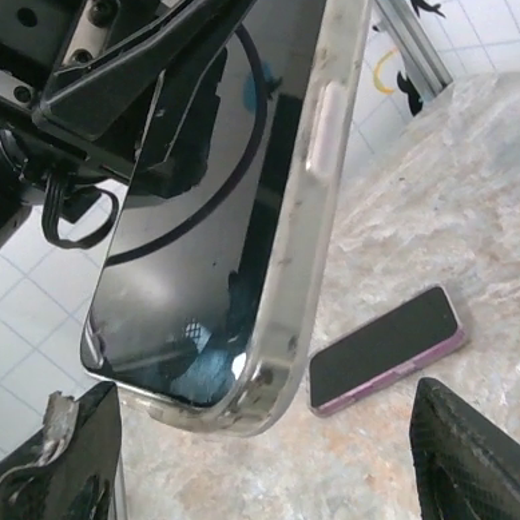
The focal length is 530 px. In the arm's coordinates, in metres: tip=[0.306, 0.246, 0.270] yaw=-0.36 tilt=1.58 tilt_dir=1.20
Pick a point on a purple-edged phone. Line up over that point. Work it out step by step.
Purple-edged phone: at (416, 334)
Spot straight below the gripper: (267, 407)
Error right in the image ~ -0.023 m (measured parallel to the ground, though from here the point appears right of the landing spot)
Error up in the image ~ 0.283 m
Image right, in the arm's axes = (cos(yaw), sin(yaw)) = (cos(-0.36), sin(-0.36)) = (0.936, -0.352)
Image up, in the arm's axes = (-sin(yaw), cos(yaw)) = (0.352, 0.936)
Move = error right * image right + error up * image up = -0.023 * (0.936, -0.352) + 0.283 * (0.352, 0.936) = (0.078, 0.273) m
New position = tip + move = (0.306, 0.246) + (0.078, 0.273) = (0.384, 0.519) m
Length of the move = sqrt(0.078**2 + 0.273**2) = 0.284 m
Lined up already (within 0.02 m)? 0.284 >= 0.02, so no
